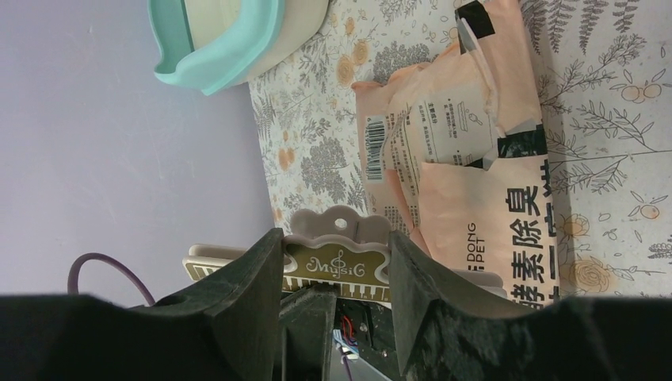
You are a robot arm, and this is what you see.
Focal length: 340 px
Operator: Tell me how far into the scene pixel (130, 240) sits, measured from the camera. Answer in a sentence.
Robot: It's 696 mm away.
Operator: Report the depth value at pixel (240, 136). Tell me briefly.
Robot: Close to 806 mm.
Operator: Is pixel (160, 58) in excess of 400 mm from the lens?
Robot: Yes.
Operator: Give me the depth of pixel (656, 82). Answer in a sentence.
Robot: It's roughly 204 mm from the lens.
Operator: By how much does the camera's distance to pixel (250, 125) exceed its distance to pixel (473, 324)? Answer in a sentence.
Robot: Pixel (250, 125) is farther by 765 mm.
